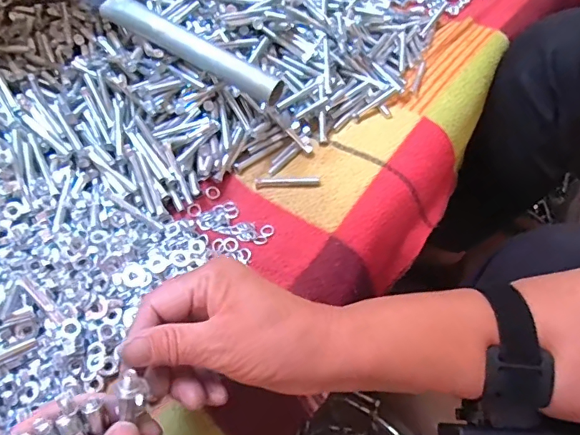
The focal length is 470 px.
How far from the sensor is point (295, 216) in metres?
0.41

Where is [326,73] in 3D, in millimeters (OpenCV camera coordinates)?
(37, -145, 471)

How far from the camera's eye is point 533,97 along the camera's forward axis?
507mm

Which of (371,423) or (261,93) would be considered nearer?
(261,93)

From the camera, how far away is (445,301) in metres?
0.27

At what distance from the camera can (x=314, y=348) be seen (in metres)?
0.25

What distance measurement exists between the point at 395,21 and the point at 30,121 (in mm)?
416

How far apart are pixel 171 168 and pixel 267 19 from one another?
0.18 metres

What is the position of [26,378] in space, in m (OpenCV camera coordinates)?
(-0.179, 0.109, 0.319)

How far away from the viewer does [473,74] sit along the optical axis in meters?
0.52

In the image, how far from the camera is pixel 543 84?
496 mm

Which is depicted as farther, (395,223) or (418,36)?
(418,36)

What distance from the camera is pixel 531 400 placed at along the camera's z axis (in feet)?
0.86

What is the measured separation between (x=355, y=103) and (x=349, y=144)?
0.182 ft

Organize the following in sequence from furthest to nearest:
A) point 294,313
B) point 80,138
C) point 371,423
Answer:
point 371,423 > point 80,138 > point 294,313

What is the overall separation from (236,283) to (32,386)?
0.564ft

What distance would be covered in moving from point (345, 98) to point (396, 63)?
94 millimetres

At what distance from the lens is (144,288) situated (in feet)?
1.18

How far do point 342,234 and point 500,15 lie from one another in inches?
16.72

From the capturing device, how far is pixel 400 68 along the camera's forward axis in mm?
530

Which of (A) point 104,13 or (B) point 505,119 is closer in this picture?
(A) point 104,13

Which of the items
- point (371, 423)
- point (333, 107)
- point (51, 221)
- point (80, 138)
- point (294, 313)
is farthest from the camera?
point (371, 423)

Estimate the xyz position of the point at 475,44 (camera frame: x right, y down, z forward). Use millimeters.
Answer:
(217, -203, 548)
